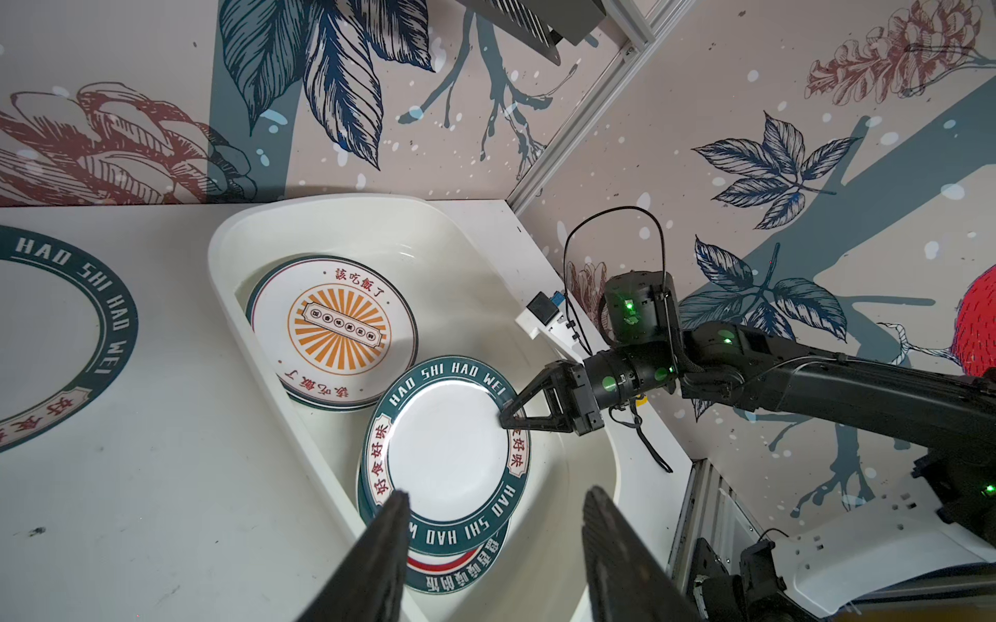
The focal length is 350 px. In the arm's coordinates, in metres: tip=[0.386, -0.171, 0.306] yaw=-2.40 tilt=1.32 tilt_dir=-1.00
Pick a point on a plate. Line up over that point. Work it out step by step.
Plate: at (441, 450)
Where the gripper would land: (280, 621)
Offset right in the image: about 0.098 m
Offset up in the image: about 0.133 m
Image right, in the arm's axes = (cos(yaw), sin(yaw)) = (cos(-2.40), sin(-2.40)) = (-0.737, -0.675)
Image up, in the arm's axes = (-sin(yaw), cos(yaw)) = (0.675, -0.737)
Move = offset right * image right + offset up * image up = 0.098 * (-0.737, -0.675) + 0.133 * (0.675, -0.737) = (0.018, -0.164) m
New position = tip + move = (0.386, -0.171) + (0.018, -0.164) = (0.404, -0.335) m
Length of the move = sqrt(0.018^2 + (-0.164)^2) = 0.165 m
Lined up already (within 0.02 m)? 0.165 >= 0.02, so no
